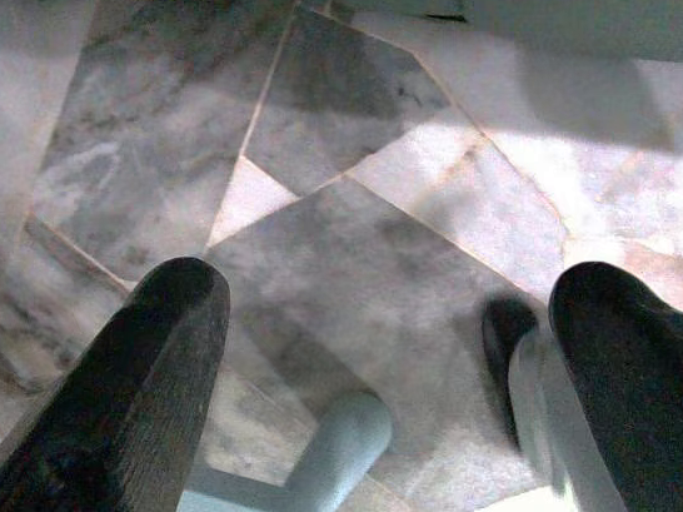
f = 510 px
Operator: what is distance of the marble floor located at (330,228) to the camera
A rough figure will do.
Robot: 656 mm
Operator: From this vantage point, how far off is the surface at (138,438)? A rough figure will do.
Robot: 63 mm
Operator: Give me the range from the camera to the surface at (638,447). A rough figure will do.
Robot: 72 mm
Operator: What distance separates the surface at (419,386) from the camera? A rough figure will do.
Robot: 631 mm
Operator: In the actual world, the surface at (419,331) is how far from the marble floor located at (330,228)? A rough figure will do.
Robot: 173 mm
